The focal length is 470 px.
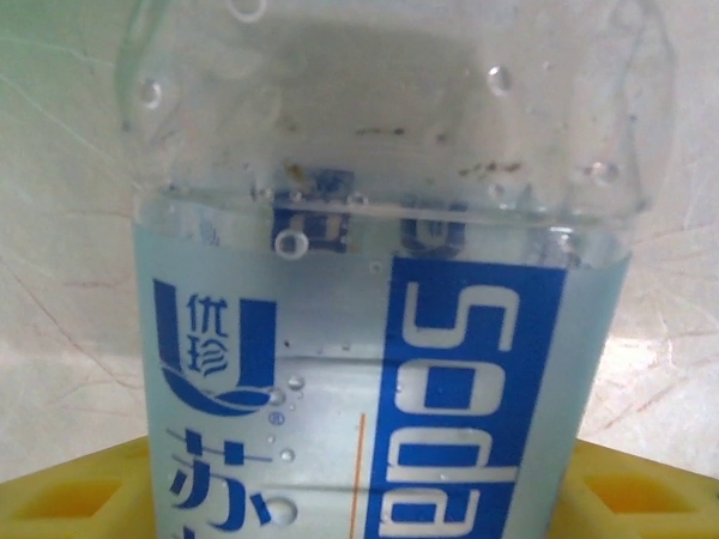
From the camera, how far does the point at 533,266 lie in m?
0.052

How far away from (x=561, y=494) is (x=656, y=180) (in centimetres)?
6.5

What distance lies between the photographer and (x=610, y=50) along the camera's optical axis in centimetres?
8.6

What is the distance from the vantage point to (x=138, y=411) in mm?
115

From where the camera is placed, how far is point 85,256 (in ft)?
0.332

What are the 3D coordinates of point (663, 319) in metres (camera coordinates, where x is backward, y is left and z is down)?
(-0.106, -0.068, 0.011)

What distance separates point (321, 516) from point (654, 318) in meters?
0.088

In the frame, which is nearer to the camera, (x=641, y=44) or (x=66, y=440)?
(x=641, y=44)

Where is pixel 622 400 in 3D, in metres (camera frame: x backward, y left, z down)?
(-0.113, -0.063, 0.031)

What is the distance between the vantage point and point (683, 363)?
11.0 centimetres

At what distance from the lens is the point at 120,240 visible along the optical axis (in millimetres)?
100

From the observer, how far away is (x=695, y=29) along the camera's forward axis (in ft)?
0.283

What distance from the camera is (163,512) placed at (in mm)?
61

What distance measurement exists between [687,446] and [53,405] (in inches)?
6.24

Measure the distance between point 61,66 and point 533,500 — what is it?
0.109 m

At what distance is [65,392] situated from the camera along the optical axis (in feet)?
0.372

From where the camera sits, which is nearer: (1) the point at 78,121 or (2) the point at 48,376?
(1) the point at 78,121

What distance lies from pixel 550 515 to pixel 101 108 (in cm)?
10.5

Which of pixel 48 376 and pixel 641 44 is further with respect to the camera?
pixel 48 376

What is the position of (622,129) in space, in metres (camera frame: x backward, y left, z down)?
(-0.091, -0.050, -0.027)

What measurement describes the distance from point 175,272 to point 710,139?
0.101 metres
